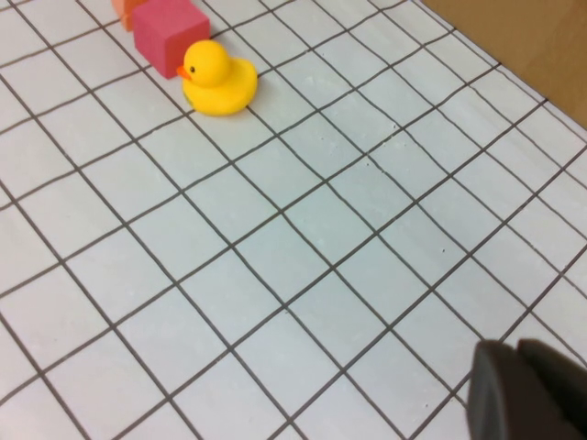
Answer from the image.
Tell me how far into the scene the yellow rubber duck sits, measured from the camera. (Unit: m) Return JSON. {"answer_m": 0.360}
Width across the yellow rubber duck, please. (Unit: m) Return JSON. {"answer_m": 0.049}
